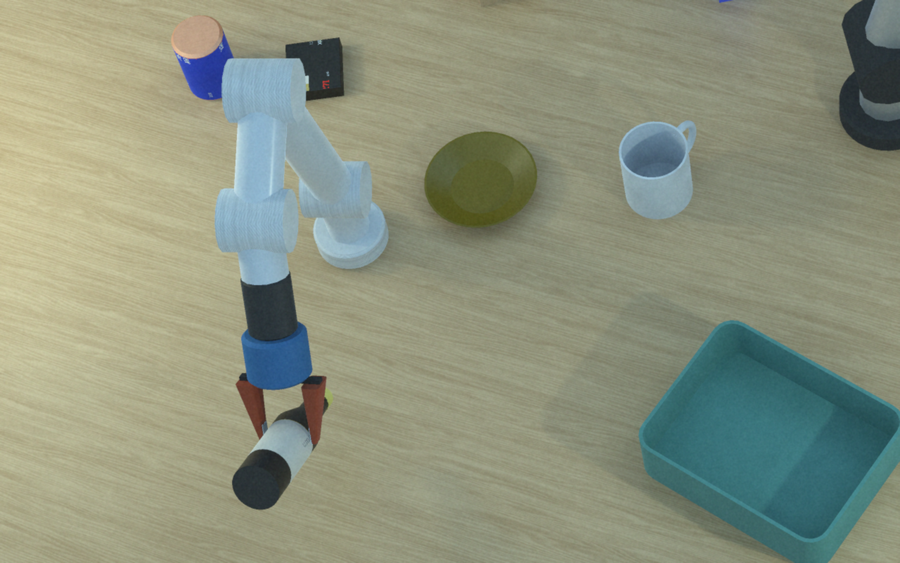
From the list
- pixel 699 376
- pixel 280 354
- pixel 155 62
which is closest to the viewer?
pixel 280 354

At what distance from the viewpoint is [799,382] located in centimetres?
304.1

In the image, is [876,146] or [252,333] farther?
[876,146]

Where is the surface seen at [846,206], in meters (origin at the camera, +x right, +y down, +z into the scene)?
(0.523, -0.099, 3.172)

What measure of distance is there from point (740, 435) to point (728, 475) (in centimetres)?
5.7

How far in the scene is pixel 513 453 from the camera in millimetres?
3062

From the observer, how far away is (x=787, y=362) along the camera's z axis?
118.65 inches

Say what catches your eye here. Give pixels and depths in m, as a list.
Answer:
- mug (657, 168): 3.242 m
- can (202, 55): 3.326 m

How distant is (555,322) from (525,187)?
208mm

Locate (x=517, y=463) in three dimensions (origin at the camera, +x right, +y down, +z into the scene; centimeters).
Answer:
(8.5, 23.1, 305.4)

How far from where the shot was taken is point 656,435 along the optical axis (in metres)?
3.018

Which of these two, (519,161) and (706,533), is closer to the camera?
(706,533)

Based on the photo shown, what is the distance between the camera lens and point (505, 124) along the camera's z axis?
3.322m

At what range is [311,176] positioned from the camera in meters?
3.014

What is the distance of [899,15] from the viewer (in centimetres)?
300.1

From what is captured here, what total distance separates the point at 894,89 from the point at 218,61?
0.933m

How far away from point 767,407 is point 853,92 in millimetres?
471

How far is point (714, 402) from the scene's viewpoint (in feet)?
10.014
